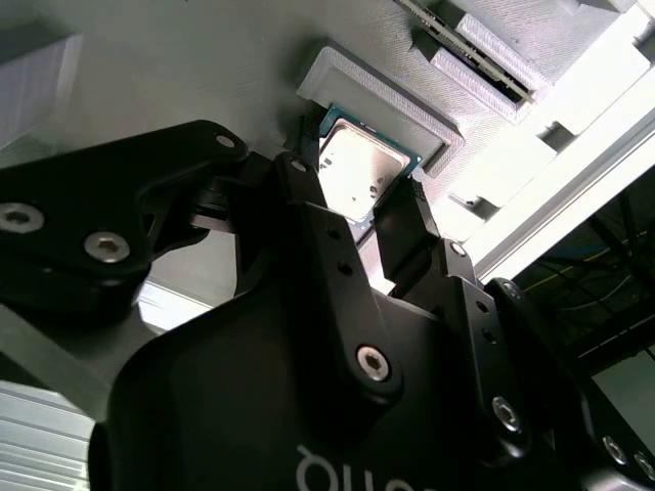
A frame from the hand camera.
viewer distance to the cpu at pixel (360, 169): 6 in
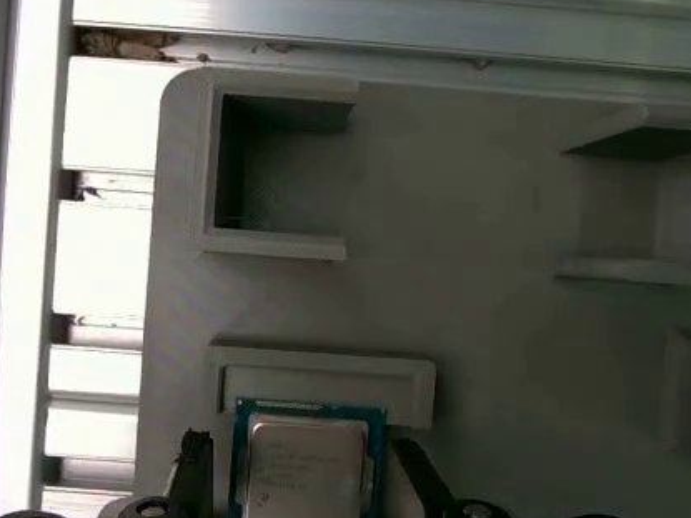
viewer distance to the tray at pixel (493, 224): 7 in
